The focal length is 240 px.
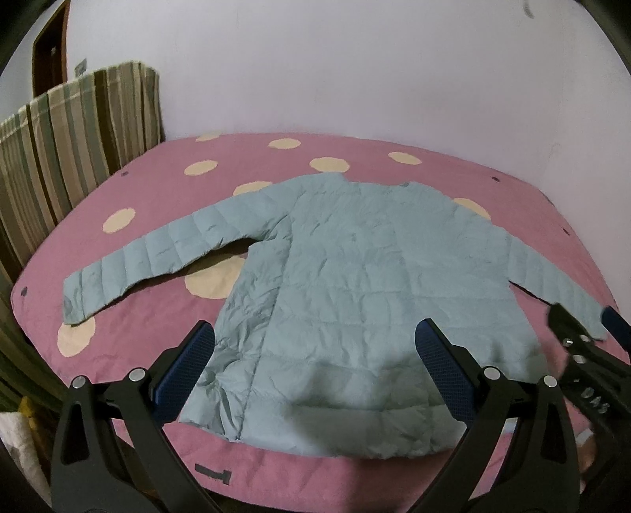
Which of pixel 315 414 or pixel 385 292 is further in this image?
pixel 385 292

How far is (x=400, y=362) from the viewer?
23.7cm

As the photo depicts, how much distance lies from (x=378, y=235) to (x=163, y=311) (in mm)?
343

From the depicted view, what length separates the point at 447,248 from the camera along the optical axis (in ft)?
1.22

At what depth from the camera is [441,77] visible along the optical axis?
1.880 feet

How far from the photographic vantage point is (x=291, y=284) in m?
0.31

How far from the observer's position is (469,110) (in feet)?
2.04

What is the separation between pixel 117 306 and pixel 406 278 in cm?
42.7

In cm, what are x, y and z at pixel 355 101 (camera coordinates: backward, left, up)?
(-70.9, -14.0, 54.1)

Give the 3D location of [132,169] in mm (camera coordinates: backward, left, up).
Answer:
(-660, 661, 326)

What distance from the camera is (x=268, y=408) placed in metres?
0.19

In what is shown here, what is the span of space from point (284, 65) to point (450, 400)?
3.081 feet

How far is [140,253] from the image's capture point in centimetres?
34.4

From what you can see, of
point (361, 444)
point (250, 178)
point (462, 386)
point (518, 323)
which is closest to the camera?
point (462, 386)

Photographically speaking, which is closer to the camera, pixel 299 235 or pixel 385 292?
pixel 385 292

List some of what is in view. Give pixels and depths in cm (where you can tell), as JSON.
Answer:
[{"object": "striped cloth", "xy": [75, 158]}, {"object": "brown door", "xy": [49, 51]}, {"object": "pale wall", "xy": [335, 67], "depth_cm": 63.3}, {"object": "pink cover", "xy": [165, 189], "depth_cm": 52.5}, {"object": "light blue puffy jacket", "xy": [355, 284], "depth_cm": 31.3}]

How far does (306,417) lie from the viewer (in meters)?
0.19

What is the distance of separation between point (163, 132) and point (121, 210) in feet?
2.14
